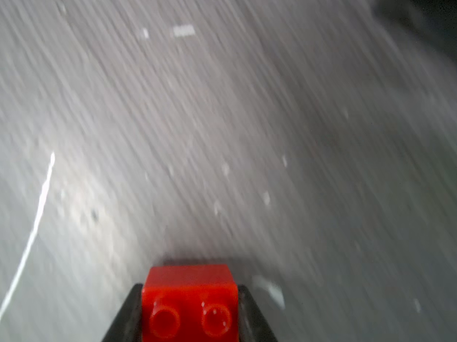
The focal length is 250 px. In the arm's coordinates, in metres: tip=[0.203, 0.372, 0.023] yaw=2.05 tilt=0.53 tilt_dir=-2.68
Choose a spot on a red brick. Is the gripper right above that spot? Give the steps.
Red brick: pixel (188, 315)
Going straight down, the gripper lands at: (201, 296)
Gap right in the picture ≈ -0.004 m
Gap up in the picture ≈ 0.003 m
Picture right, in the arm's axes = (cos(yaw), sin(yaw)) = (cos(2.05), sin(2.05)) = (-0.461, 0.887)
Picture up, in the arm's axes = (-sin(yaw), cos(yaw)) = (-0.887, -0.461)
Move = gap right × picture right + gap up × picture up = -0.004 × (-0.461, 0.887) + 0.003 × (-0.887, -0.461) = (-0.001, -0.005) m
Goal = tip + move = (0.203, 0.372) + (-0.001, -0.005) = (0.202, 0.367) m
Length of the move = √((-0.001)² + (-0.005)²) = 0.005 m
Lined up (within 0.02 m)? 0.005 < 0.02, so yes
